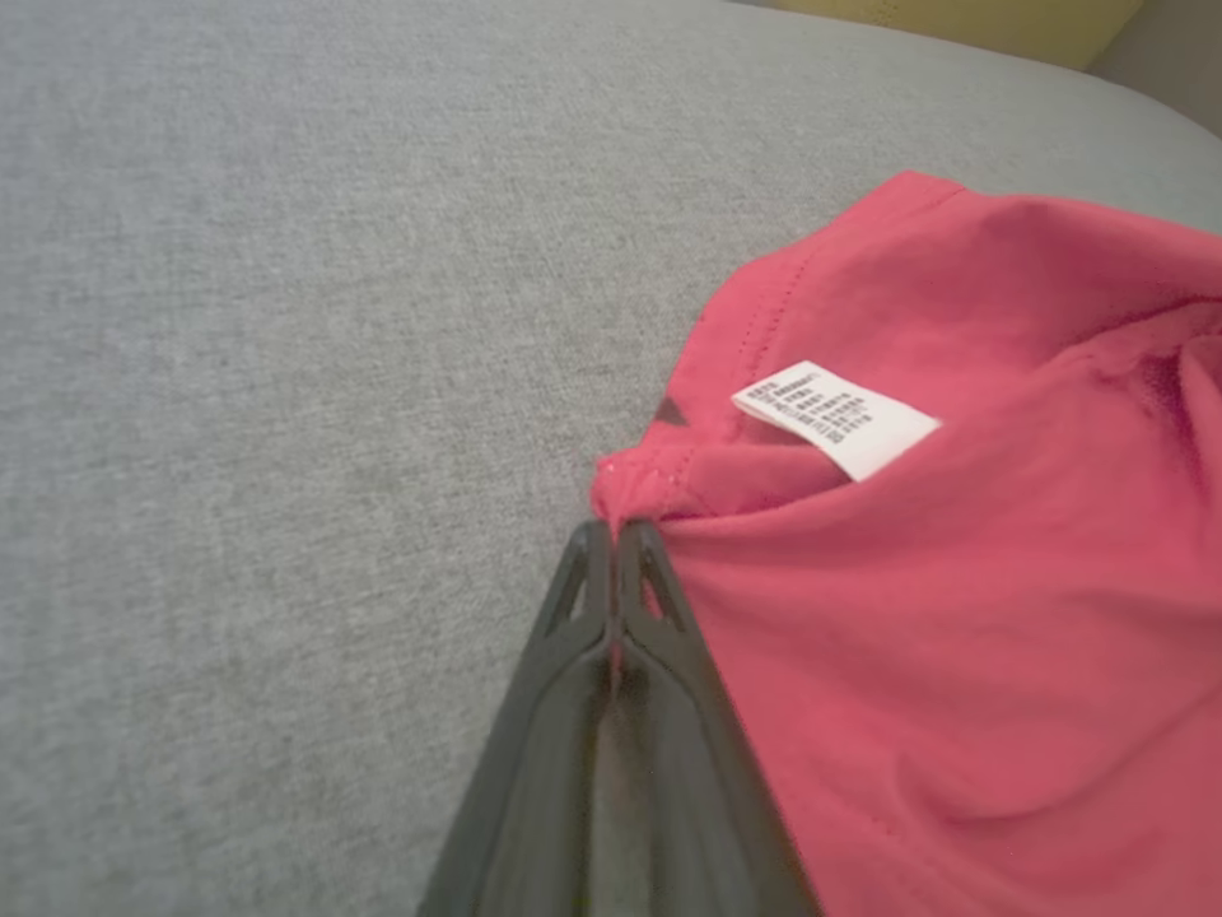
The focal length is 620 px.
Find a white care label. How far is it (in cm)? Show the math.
Pixel: (835, 417)
Opposite edges: (758, 382), (902, 453)
Span in the image = √((902 - 758)² + (453 - 382)²) = 161 px
Actual span ≈ 3.1 cm
Depth = focal length · actual span / span in the image = 620 · 3.1 / 161 = 11.9 cm
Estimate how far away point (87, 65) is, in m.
0.139
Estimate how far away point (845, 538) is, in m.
0.114
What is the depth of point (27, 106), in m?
0.128
